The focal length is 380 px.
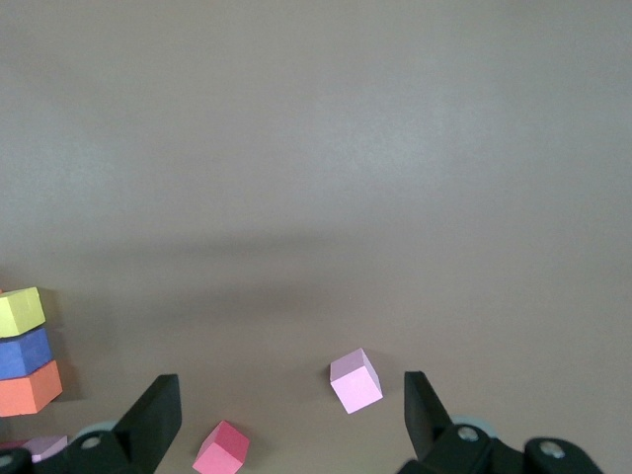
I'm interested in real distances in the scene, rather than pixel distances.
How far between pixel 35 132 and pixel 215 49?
1.034ft

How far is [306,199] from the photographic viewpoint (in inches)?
23.58

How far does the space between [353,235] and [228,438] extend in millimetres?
393

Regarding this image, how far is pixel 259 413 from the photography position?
2.141 feet

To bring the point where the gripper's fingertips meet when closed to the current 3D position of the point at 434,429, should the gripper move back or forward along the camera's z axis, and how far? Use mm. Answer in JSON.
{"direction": "back", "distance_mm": 49}

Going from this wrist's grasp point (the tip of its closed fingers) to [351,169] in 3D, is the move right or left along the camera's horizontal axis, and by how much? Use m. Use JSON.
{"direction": "right", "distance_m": 0.061}

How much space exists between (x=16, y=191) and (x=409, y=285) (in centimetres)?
65.0

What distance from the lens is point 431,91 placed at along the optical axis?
0.570 m

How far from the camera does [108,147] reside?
0.596 m

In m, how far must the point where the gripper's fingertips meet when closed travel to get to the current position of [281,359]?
0.496

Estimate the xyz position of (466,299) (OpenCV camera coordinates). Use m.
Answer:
(0.239, 0.099, 0.614)

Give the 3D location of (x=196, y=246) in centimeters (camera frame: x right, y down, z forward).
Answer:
(-19.7, 1.3, 61.4)

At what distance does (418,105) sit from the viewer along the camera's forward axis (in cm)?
57.4

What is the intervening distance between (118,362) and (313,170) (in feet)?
1.519

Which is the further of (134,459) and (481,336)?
(481,336)

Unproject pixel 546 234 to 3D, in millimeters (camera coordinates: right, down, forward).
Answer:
(358, -6, 596)

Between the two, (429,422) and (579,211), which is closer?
(429,422)

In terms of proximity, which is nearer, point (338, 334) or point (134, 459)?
point (134, 459)

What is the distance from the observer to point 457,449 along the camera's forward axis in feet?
0.323

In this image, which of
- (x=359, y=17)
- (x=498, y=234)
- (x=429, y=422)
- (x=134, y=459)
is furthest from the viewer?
(x=498, y=234)

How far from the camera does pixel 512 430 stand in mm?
645

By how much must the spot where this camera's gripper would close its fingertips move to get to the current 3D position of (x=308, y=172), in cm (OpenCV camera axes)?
(-0.4, -16.2, 42.9)

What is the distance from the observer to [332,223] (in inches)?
23.73

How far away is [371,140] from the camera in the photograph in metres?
0.583

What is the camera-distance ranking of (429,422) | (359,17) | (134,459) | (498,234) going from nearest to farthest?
(134,459)
(429,422)
(359,17)
(498,234)

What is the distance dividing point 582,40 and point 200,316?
2.357 feet

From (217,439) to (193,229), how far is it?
34.1 cm
